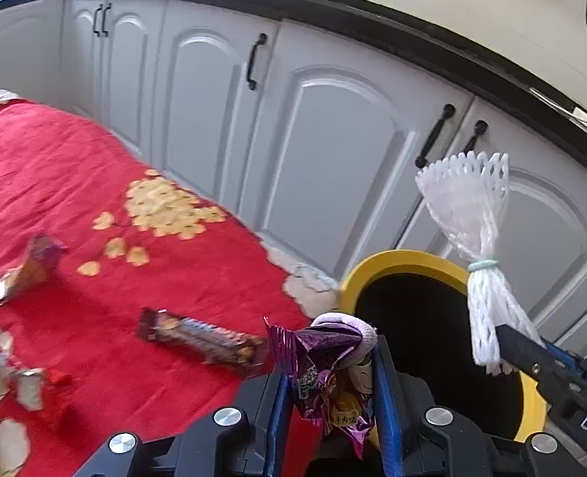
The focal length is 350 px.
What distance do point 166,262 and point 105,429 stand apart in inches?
5.10

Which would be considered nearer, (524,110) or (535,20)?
(524,110)

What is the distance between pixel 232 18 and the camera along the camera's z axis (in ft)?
2.136

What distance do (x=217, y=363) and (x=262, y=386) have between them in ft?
0.391

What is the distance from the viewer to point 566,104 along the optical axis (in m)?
0.714

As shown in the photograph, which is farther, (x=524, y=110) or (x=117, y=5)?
(x=117, y=5)

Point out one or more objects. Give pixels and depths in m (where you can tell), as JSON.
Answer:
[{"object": "red floral counter", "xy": [47, 180], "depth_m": 0.279}, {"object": "crumpled purple snack wrapper", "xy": [322, 368], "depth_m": 0.097}, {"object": "small foil wrapper", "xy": [24, 270]}, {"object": "brown candy bar wrapper", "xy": [199, 340], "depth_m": 0.195}]

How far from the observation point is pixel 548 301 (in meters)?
0.513

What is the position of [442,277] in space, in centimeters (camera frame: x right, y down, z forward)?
(18.3, 4.6, 40.1)

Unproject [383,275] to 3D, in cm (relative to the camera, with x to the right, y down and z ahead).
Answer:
(9.9, 4.0, 37.3)

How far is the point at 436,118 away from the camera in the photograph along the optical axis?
51.9 cm

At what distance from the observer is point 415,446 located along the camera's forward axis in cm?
6.3

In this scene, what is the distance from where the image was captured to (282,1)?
21.73 inches

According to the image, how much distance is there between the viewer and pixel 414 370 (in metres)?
0.470

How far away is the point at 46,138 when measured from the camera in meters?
0.322

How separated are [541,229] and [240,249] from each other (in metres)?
0.500

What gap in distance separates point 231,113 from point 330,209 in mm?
328

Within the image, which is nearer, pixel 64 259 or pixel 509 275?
pixel 64 259
